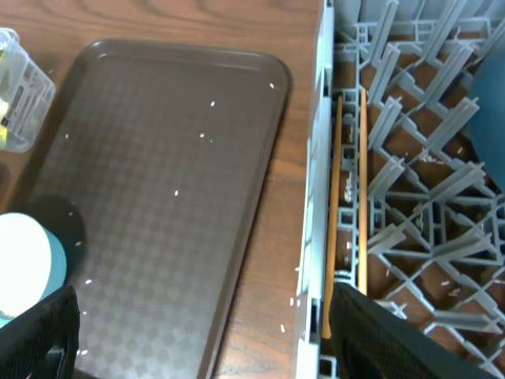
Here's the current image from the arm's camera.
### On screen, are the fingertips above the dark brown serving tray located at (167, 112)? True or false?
False.

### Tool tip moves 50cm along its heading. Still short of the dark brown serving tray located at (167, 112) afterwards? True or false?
false

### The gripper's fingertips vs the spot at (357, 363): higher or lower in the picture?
In the picture, the gripper's fingertips appear higher than the spot at (357, 363).

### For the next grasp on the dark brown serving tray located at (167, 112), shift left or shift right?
With respect to the fingers, the dark brown serving tray located at (167, 112) is located on the left.

